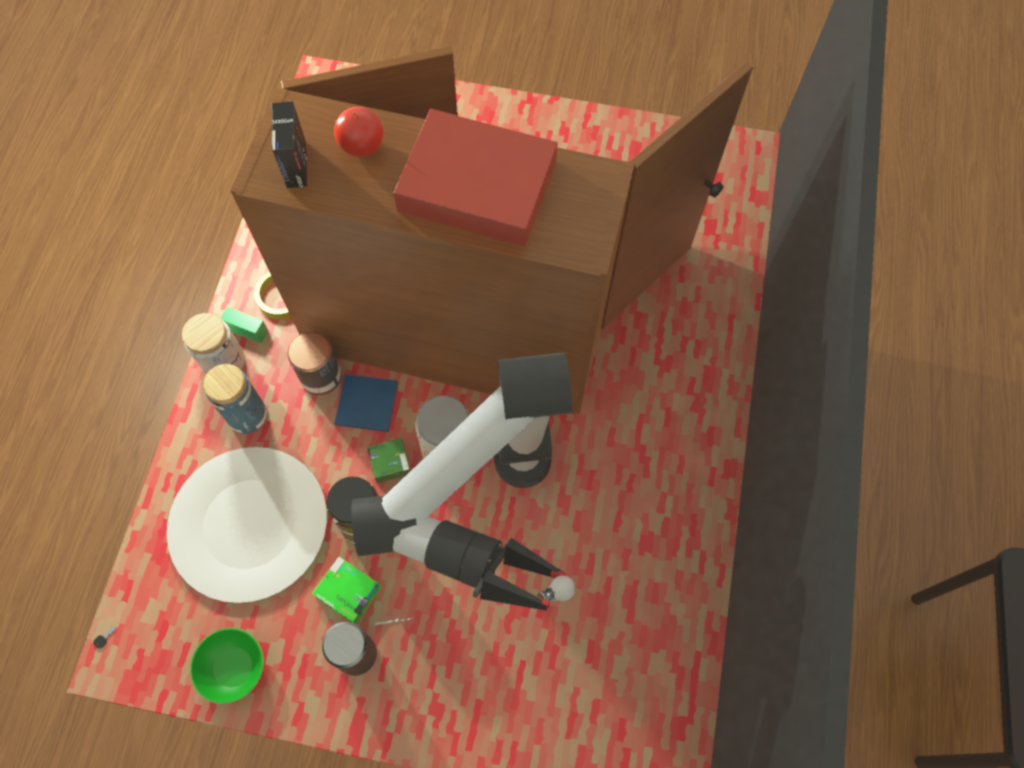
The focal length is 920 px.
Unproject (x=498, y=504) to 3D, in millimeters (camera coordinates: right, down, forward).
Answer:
(-23, 203, 1554)

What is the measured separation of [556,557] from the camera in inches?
59.80

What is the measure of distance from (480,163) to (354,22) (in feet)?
6.912

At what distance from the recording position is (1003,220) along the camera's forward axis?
8.963 ft

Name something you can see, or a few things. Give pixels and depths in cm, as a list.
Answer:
- box [389, 460]: 155.3 cm
- jar [235, 399]: 147.3 cm

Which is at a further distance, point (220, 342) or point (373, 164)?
point (220, 342)

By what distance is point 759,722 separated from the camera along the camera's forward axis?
1161mm

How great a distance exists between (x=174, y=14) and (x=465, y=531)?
2565mm

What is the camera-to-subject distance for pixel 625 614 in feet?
4.866

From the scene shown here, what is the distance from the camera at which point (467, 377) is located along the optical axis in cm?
158.6

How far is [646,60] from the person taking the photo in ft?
9.726

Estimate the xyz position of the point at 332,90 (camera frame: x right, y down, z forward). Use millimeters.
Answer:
(-255, -417, 1310)

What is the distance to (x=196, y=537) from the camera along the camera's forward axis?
1523 millimetres

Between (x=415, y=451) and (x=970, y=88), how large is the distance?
7.704ft

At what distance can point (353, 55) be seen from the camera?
2970mm

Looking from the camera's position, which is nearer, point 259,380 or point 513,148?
point 513,148

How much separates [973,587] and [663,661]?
125.6cm

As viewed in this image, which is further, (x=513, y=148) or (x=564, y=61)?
(x=564, y=61)
